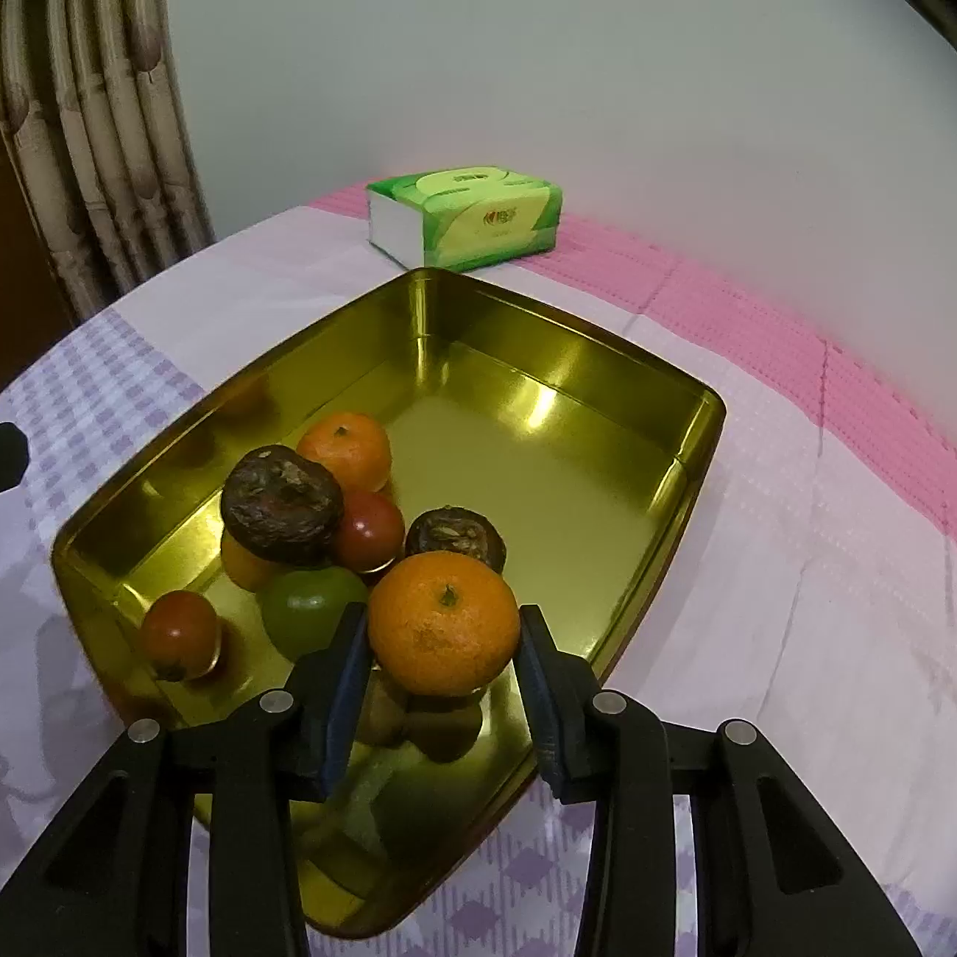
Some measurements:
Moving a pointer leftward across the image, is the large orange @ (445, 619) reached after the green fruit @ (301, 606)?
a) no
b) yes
a
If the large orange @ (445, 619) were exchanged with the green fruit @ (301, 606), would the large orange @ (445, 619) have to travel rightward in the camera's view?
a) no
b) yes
a
